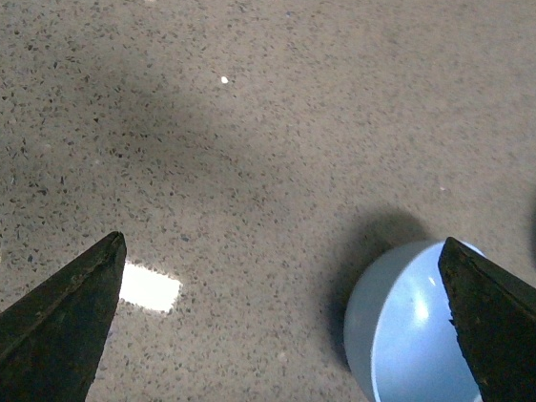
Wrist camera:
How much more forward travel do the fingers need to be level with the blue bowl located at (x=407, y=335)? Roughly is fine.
12 cm

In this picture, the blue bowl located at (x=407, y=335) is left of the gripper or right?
right

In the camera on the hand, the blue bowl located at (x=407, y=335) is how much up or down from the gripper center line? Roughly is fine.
down: 19 cm

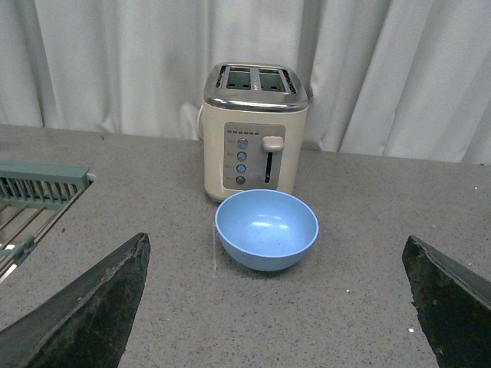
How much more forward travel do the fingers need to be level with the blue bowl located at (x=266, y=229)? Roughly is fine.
29 cm

